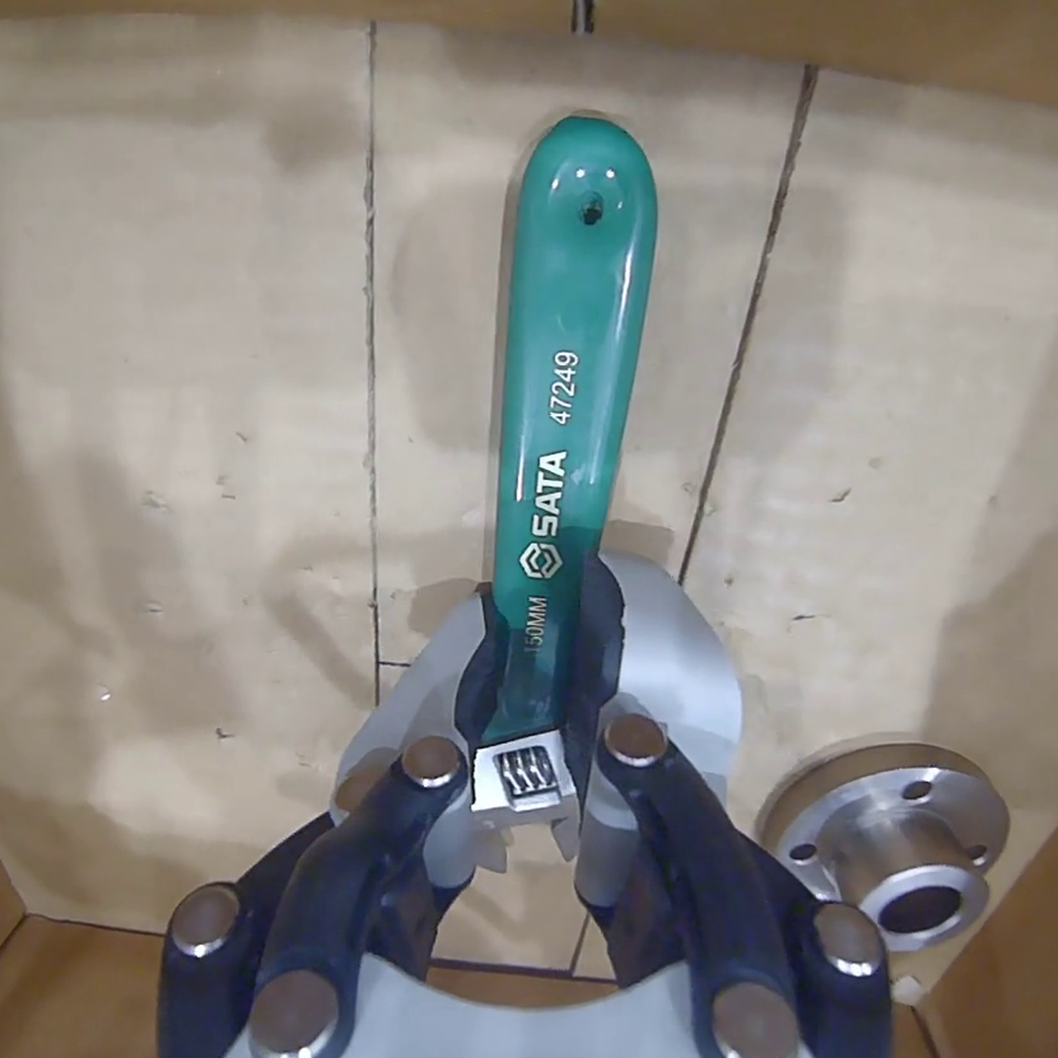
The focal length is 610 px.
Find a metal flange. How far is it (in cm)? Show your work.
Location: (891, 847)
Edge pixels: (806, 761), (988, 899)
Apparent size = sqrt((988 - 806)^2 + (899 - 761)^2) = 228 px
Actual size ≈ 4.8 cm
Distance from the camera = focal length * actual size / apparent size = 610 * 4.8 / 228 = 12.8 cm
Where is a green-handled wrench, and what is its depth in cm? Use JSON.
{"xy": [567, 464], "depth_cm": 10.4}
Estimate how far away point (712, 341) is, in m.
0.10
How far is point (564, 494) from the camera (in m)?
0.11
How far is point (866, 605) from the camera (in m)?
0.12
